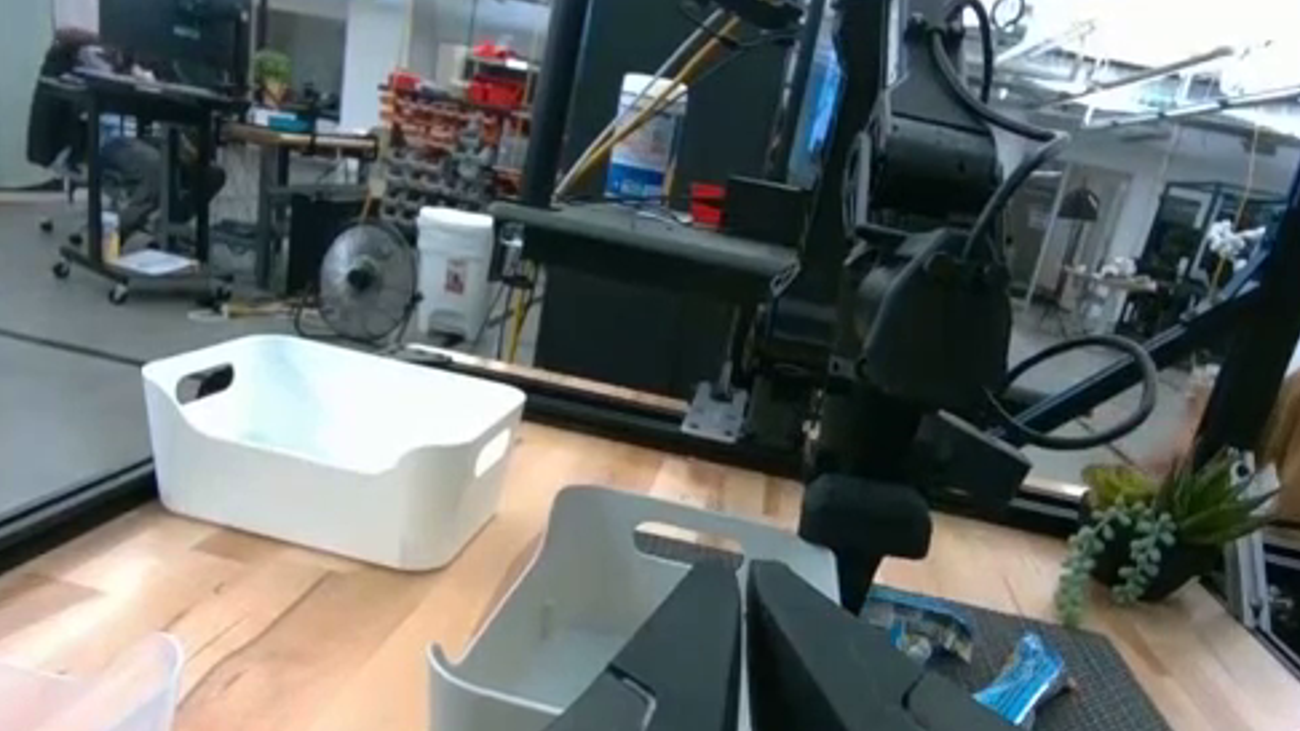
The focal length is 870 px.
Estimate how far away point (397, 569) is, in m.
0.599
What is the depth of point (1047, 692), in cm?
56.7
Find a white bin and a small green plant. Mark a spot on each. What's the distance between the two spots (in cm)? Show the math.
White bin: pixel (308, 488), depth ≈ 59.1 cm
Small green plant: pixel (1194, 507), depth ≈ 76.9 cm
Offset across the image ≈ 71.8 cm
Depth offset = 76.9 − 59.1 = 17.8 cm
Straight-line distance = √(offset across the image² + depth offset²) = √(71.8² + 17.8²) = 74.0 cm
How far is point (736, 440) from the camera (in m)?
0.971
